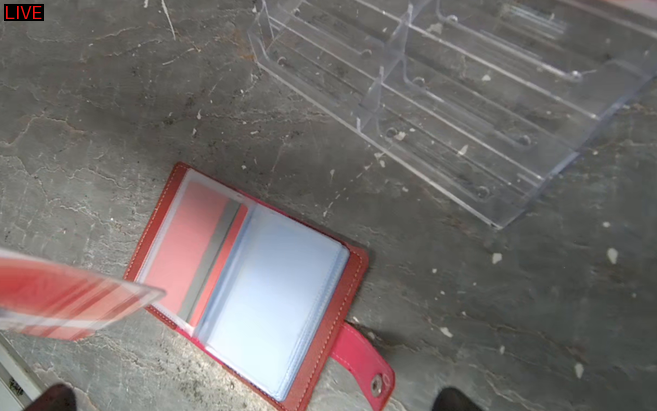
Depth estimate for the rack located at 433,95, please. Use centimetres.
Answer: 25.0 cm
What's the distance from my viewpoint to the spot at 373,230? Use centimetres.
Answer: 24.1 cm
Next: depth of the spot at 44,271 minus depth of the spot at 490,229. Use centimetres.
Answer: -14.9 cm
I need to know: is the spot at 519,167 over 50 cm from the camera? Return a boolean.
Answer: False
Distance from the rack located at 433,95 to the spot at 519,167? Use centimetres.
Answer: 6.3 cm
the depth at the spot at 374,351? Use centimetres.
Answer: 20.7 cm
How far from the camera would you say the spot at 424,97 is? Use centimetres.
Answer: 25.1 cm
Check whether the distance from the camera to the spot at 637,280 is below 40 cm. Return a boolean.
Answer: True
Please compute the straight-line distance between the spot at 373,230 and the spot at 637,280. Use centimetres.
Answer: 12.6 cm
